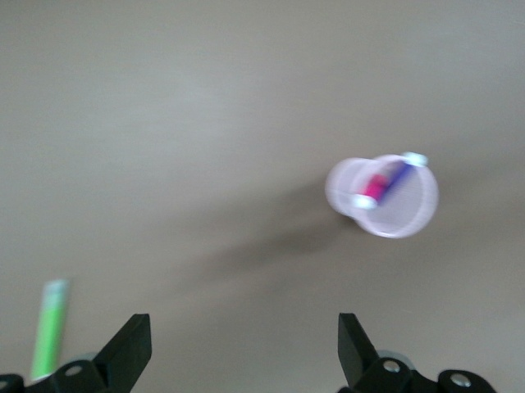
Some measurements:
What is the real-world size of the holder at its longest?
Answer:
6.3 inches.
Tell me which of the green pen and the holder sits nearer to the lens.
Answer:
The holder.
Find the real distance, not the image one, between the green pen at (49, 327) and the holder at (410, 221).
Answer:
18.6 inches.
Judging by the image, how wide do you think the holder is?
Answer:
3.5 inches.
